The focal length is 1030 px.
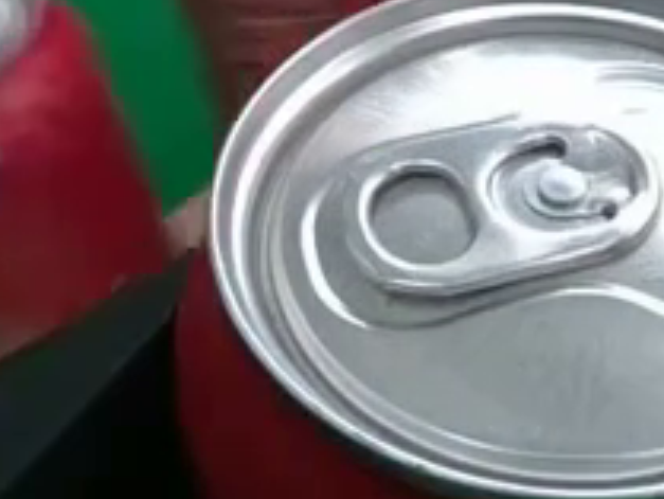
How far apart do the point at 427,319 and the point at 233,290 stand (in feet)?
0.045

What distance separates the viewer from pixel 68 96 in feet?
0.615

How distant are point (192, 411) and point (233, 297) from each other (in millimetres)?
13

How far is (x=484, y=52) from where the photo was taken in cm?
9.0

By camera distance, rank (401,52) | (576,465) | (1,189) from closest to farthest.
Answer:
(576,465) < (401,52) < (1,189)

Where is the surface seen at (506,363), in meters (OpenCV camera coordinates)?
(0.012, 0.008, 0.071)

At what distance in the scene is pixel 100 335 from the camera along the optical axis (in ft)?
0.287

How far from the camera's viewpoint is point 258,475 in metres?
0.076

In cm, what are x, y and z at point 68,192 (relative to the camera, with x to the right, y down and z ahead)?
(-4.6, -1.1, 19.2)

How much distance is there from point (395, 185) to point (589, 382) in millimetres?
22

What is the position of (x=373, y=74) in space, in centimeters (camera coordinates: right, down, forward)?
(0.4, -1.5, 8.9)

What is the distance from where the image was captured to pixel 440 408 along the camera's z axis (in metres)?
0.070

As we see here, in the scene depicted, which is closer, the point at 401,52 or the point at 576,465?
the point at 576,465

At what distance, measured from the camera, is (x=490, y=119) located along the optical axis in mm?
84

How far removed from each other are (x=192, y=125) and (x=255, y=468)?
0.339 metres

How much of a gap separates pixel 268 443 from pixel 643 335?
0.027 m

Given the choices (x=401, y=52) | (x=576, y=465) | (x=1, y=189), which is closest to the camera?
(x=576, y=465)

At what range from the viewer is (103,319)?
9.1 cm

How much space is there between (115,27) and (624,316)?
1.341 ft

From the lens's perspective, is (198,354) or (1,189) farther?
(1,189)

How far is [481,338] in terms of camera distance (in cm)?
7.2

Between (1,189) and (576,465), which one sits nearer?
(576,465)

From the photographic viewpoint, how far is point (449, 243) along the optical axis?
0.077m
